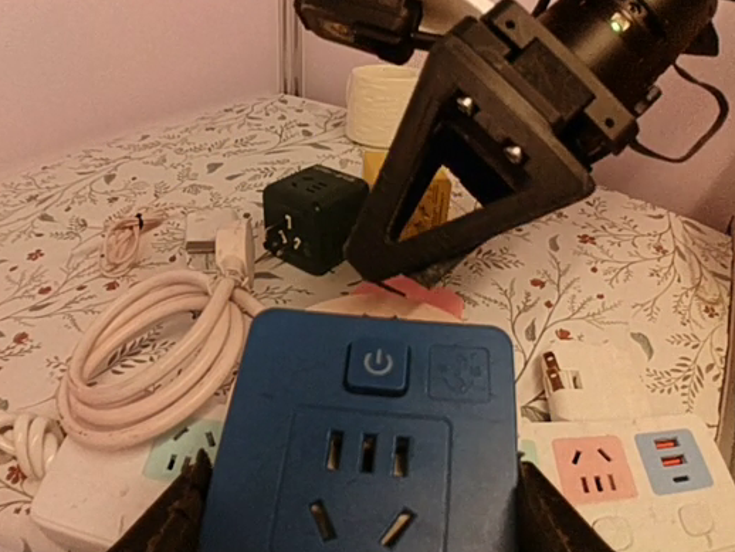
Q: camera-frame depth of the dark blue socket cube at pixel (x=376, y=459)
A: 8.7 cm
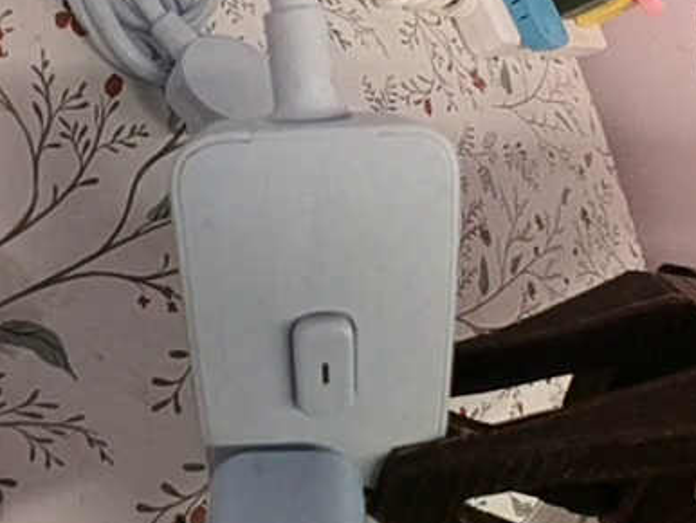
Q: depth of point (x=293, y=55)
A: 9.0 cm
